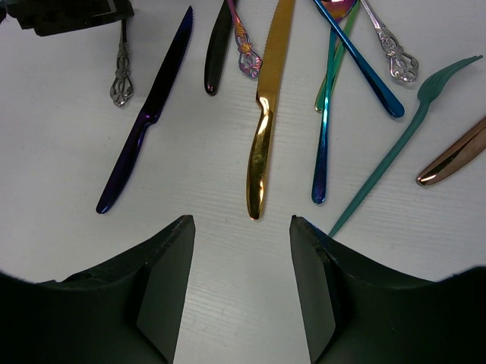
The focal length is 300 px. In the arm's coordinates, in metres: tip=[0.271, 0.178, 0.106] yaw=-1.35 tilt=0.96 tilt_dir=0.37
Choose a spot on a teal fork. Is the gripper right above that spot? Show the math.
Teal fork: pixel (430, 89)
Going straight down, the gripper lands at: (268, 216)
Offset right in the image ≈ 0.127 m
Offset up in the image ≈ 0.097 m
Image right, in the arm's axes = (cos(yaw), sin(yaw)) = (cos(-1.35), sin(-1.35)) = (0.219, -0.976)
Image up, in the arm's axes = (-sin(yaw), cos(yaw)) = (0.976, 0.219)
Move = offset right * image right + offset up * image up = 0.127 * (0.219, -0.976) + 0.097 * (0.976, 0.219) = (0.122, -0.103) m
Goal = tip + move = (0.271, 0.178) + (0.122, -0.103) = (0.393, 0.075) m
Distance to move = sqrt(0.122^2 + (-0.103)^2) = 0.160 m
Lined up (within 0.02 m)? 0.160 >= 0.02, so no
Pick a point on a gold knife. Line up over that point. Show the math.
Gold knife: pixel (471, 143)
Going straight down, the gripper lands at: (268, 216)
Offset right in the image ≈ 0.153 m
Offset up in the image ≈ 0.054 m
Image right, in the arm's axes = (cos(yaw), sin(yaw)) = (cos(-1.35), sin(-1.35)) = (0.219, -0.976)
Image up, in the arm's axes = (-sin(yaw), cos(yaw)) = (0.976, 0.219)
Move = offset right * image right + offset up * image up = 0.153 * (0.219, -0.976) + 0.054 * (0.976, 0.219) = (0.086, -0.138) m
Goal = tip + move = (0.271, 0.178) + (0.086, -0.138) = (0.357, 0.040) m
Distance to move = sqrt(0.086^2 + (-0.138)^2) = 0.163 m
Lined up before the move (within 0.02 m)? 0.163 >= 0.02, so no
